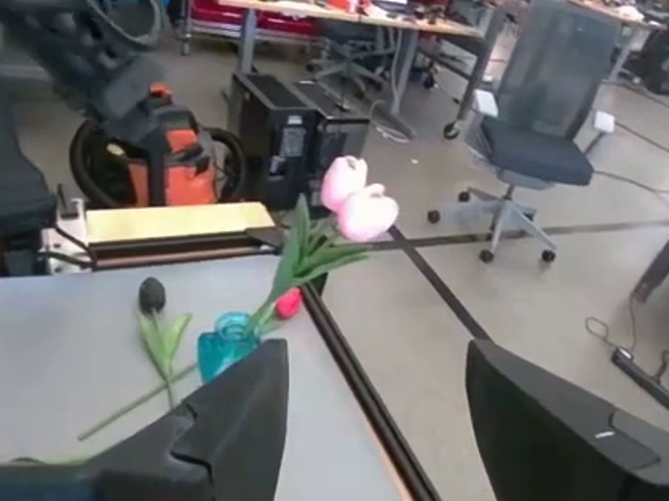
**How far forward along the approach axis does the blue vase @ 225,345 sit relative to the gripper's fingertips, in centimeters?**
about 37.2 centimeters

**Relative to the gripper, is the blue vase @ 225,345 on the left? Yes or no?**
yes

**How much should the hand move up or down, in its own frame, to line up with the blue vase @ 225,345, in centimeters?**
down by 20.2 centimeters

